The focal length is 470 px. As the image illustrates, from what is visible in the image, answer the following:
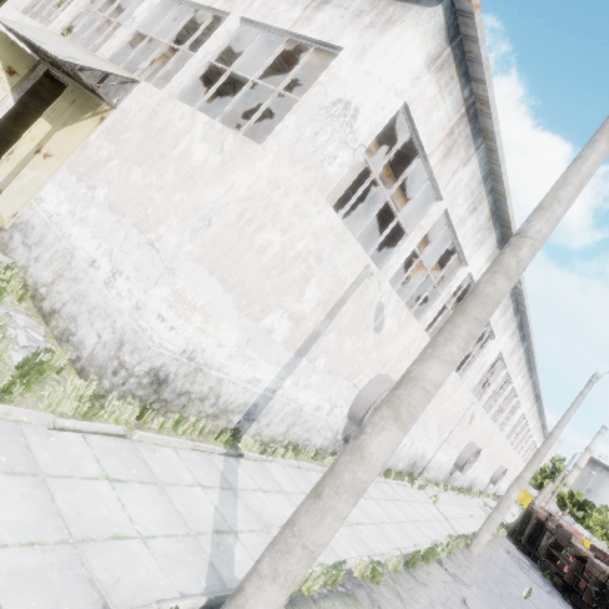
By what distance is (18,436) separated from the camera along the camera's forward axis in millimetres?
6382

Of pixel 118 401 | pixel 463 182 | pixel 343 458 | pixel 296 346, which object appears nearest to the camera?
pixel 343 458

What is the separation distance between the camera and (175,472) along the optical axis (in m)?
8.32

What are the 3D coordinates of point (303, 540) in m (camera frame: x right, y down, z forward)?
(0.02, 2.48, 5.22)

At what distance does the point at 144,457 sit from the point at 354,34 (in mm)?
8731

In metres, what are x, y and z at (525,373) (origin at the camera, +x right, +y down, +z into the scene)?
(15.00, 4.58, 31.16)

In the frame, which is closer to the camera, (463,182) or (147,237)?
(147,237)

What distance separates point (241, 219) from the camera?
861 cm

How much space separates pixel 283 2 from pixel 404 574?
546 inches

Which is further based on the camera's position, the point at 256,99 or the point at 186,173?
the point at 256,99

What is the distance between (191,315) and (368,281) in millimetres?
4972

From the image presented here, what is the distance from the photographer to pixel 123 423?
334 inches

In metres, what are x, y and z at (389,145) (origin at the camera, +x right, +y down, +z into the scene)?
(3.15, -5.87, 16.80)

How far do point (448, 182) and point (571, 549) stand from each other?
24.7 metres

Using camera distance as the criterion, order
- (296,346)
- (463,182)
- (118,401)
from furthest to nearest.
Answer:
1. (463,182)
2. (296,346)
3. (118,401)

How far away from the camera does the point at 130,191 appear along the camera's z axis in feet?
34.3

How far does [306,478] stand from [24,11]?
20.2 meters

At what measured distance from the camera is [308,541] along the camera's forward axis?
5.20 m

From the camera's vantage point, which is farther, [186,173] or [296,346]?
[296,346]

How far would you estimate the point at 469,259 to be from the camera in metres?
15.4

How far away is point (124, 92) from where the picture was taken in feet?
40.2

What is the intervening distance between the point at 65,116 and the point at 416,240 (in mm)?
10054

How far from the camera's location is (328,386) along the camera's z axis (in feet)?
44.0
